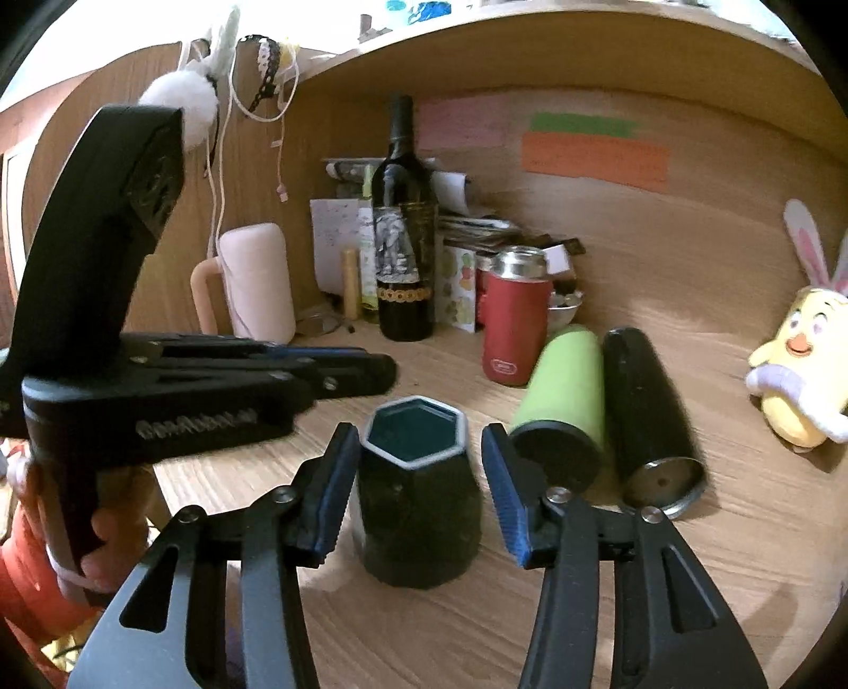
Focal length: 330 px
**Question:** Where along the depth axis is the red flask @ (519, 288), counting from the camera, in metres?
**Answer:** 0.265 metres.

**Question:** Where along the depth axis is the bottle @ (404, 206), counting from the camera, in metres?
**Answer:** 0.326 metres.

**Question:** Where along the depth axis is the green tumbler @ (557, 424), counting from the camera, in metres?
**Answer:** 0.168 metres.

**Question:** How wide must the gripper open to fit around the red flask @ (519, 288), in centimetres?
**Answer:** 6.1 centimetres.

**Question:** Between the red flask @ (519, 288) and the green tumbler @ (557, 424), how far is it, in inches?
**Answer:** 5.3 inches.

